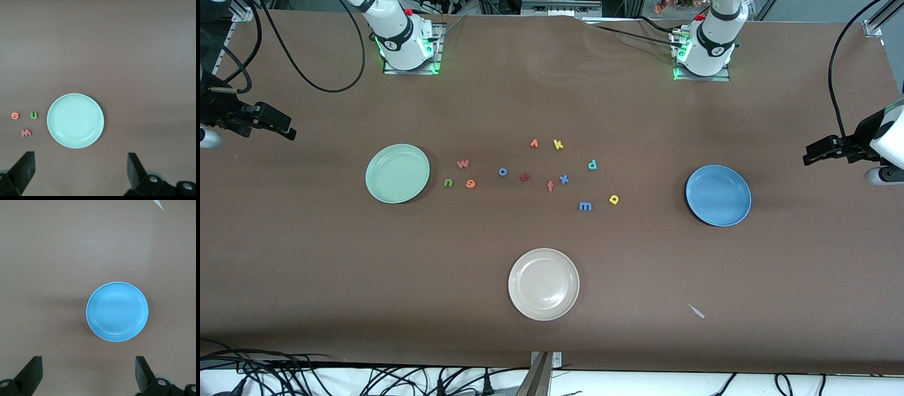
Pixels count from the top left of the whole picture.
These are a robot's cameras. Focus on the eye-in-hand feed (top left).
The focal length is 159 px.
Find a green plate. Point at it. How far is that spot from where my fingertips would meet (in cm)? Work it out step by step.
Where the fingertips would meet: pixel (82, 156), depth ≈ 16.4 cm
Green plate: pixel (75, 120), depth ≈ 56.6 cm
Forward = object depth - fingertip depth = 56.6 - 16.4 = 40.2 cm
Right of the fingertips ≈ -5.0 cm
Down from the fingertips ≈ 1.8 cm
Distance = √(forward² + right² + down²) = √(40.2² + (-5.0)² + 1.8²) = 40.5 cm
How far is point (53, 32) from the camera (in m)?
0.528
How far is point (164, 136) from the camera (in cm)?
56.6
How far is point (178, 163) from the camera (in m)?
0.578
